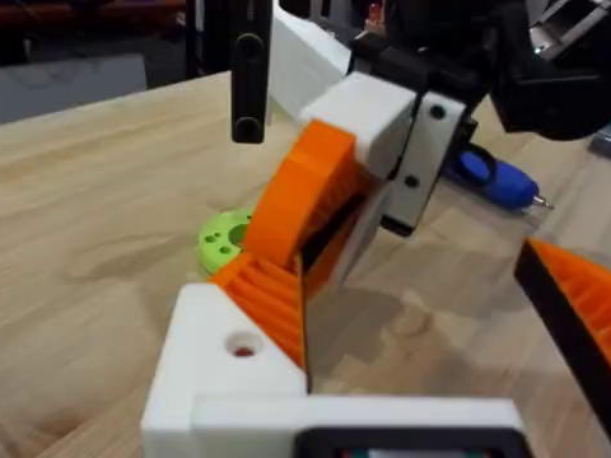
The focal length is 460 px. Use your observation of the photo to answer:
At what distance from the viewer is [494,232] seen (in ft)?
1.671

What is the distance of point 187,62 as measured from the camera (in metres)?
2.667

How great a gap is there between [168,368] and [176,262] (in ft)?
0.952

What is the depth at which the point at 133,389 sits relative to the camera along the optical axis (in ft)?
1.003

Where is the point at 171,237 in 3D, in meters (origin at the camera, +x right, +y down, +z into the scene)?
(-0.125, 0.008, 0.431)

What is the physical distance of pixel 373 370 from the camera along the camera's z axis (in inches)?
13.49

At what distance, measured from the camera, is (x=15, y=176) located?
47.6 cm

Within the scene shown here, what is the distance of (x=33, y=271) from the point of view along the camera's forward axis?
377mm

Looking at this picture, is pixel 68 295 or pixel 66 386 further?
pixel 68 295

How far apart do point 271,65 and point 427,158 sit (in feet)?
0.482

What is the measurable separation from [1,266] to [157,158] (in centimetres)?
21.1

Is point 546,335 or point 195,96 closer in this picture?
point 546,335

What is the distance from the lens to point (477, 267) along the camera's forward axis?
17.91 inches

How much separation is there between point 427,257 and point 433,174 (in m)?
0.248

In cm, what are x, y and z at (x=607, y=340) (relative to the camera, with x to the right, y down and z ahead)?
(7.9, 2.9, 12.1)

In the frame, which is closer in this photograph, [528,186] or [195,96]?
[528,186]

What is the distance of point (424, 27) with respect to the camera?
0.275 metres
